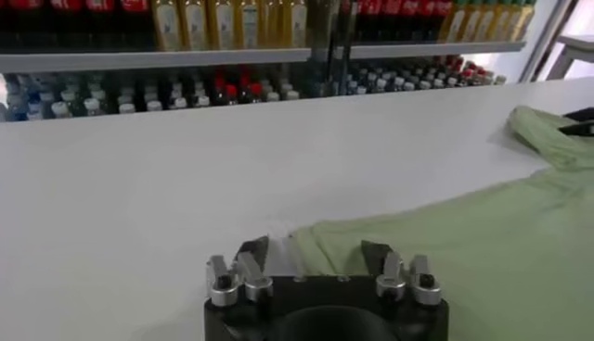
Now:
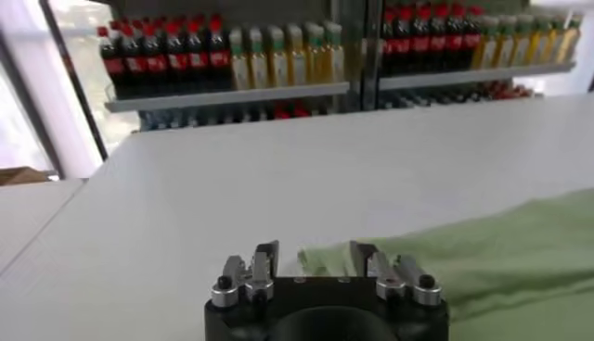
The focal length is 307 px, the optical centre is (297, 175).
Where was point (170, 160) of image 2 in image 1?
[63, 201]
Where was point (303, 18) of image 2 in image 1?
out of view
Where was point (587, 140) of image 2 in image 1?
out of view
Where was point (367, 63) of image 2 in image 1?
[337, 26]
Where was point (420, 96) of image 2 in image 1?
[382, 69]
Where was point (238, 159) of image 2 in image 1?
[205, 194]
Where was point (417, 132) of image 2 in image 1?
[456, 133]
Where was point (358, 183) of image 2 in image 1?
[434, 241]
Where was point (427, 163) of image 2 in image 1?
[504, 192]
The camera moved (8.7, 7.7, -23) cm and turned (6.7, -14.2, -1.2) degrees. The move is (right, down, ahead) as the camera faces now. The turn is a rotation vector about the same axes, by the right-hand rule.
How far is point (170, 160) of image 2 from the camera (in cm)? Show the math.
Match in image 1: (63, 201)
Lens distortion: small
Corrected for the turn = (63, 201) rotated by (-6.7, 14.2, 1.2) degrees = (163, 228)
Disparity in y = 228 - 160 = 68 px
Pixels from centre = 228 - 175 = 53 px
Depth = (focal length · move down - pixels from centre · move ahead) / disparity = (307 · 7.7 - 53 · (-23)) / 68 = (2363.9 - (-1219)) / 68 = 3582.9 / 68 = 52.7 cm
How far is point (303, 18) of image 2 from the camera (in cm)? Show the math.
Match in image 1: out of view, so can't triangulate
Depth ≈ 134.6 cm
